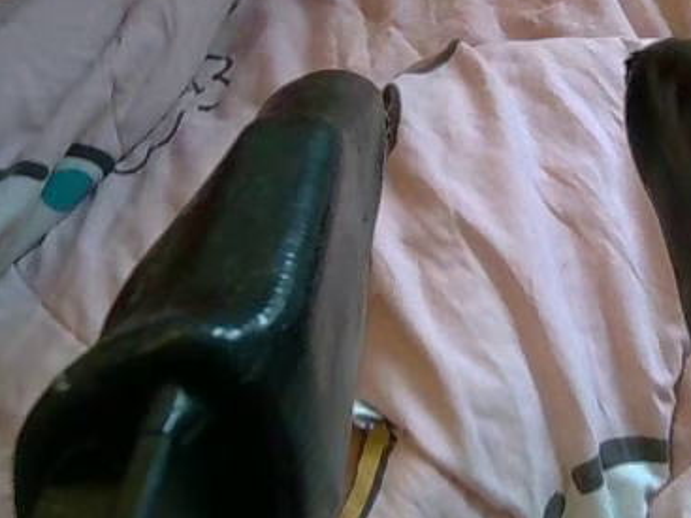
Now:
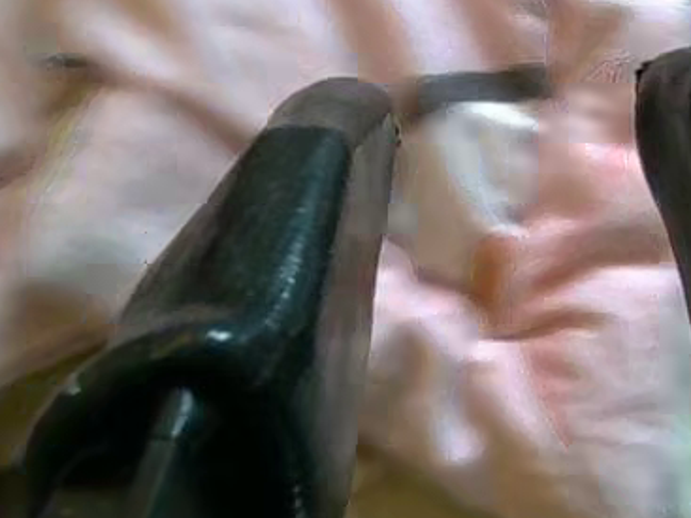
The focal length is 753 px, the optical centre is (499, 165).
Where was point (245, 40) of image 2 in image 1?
[496, 425]
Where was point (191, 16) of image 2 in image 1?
[468, 408]
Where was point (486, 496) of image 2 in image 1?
out of view
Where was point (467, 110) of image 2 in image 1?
[621, 473]
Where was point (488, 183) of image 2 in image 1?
out of view
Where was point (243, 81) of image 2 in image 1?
[493, 455]
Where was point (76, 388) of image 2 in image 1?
on the gripper
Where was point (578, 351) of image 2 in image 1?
out of view
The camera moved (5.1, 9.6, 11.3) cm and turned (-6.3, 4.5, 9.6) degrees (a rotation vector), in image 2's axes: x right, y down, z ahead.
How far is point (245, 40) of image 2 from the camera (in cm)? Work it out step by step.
In image 1: (496, 425)
Lens distortion: small
Without the rotation = (496, 425) rotated by (6.3, -4.5, -9.6) degrees = (473, 338)
Parallax in y = 338 - 40 = 298 px
Pixels from centre = 338 - 165 = 173 px
Depth = (focal length · move down - pixels from centre · move ahead) / parallax = (753 · 9.6 - 173 · 11.3) / 298 = (7228.8 - 1954.9) / 298 = 5273.9 / 298 = 17.7 cm
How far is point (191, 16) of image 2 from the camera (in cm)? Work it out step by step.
In image 1: (468, 408)
Lens distortion: small
Without the rotation = (468, 408) rotated by (6.3, -4.5, -9.6) degrees = (444, 327)
Parallax in y = 327 - 16 = 311 px
Pixels from centre = 327 - 165 = 162 px
Depth = (focal length · move down - pixels from centre · move ahead) / parallax = (753 · 9.6 - 162 · 11.3) / 311 = (7228.8 - 1830.6) / 311 = 5398.2 / 311 = 17.4 cm
